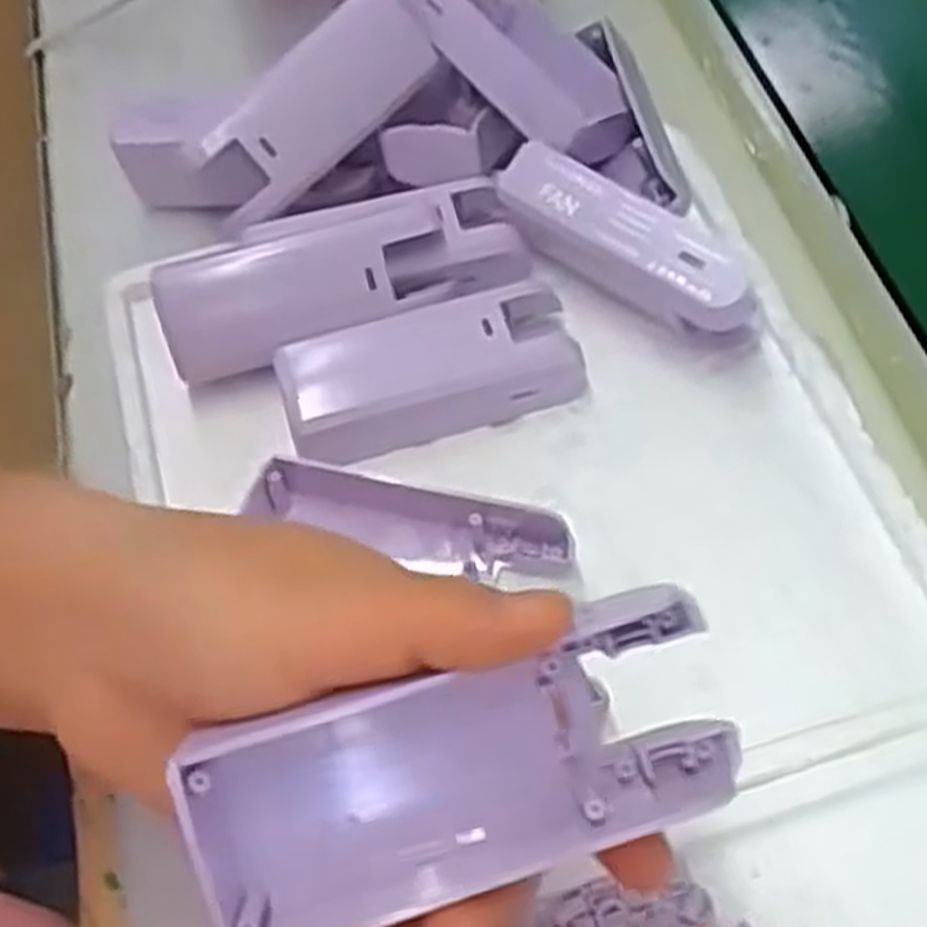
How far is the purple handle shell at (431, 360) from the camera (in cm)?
40.6
